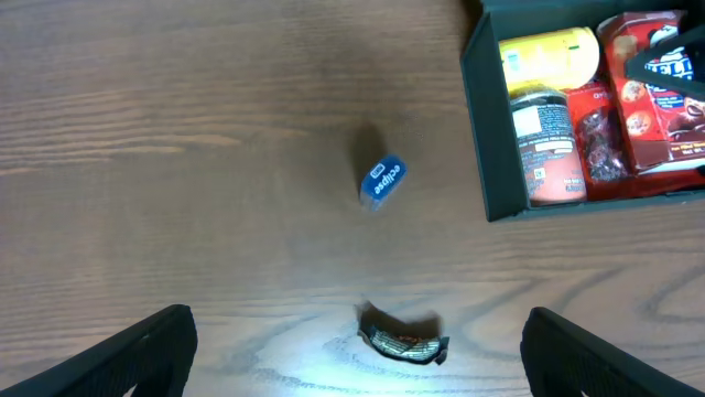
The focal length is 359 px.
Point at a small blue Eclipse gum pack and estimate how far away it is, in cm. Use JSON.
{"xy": [383, 181], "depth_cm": 28.7}
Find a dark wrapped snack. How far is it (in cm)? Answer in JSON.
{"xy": [404, 342], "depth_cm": 31.2}
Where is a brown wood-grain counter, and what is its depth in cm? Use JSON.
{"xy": [166, 166], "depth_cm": 37.0}
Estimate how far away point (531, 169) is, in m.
0.302
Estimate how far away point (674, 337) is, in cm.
34.0
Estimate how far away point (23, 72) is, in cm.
38.8
